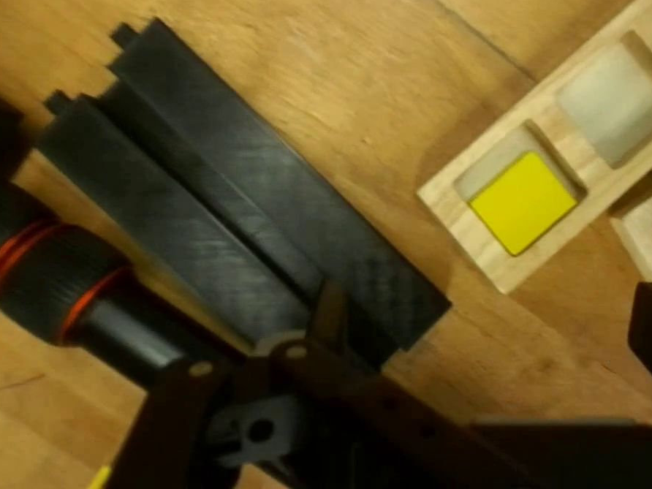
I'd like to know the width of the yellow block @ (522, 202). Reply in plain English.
It measures about 1.3 inches.
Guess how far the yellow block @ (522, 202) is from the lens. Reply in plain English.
It's about 8.1 inches away.
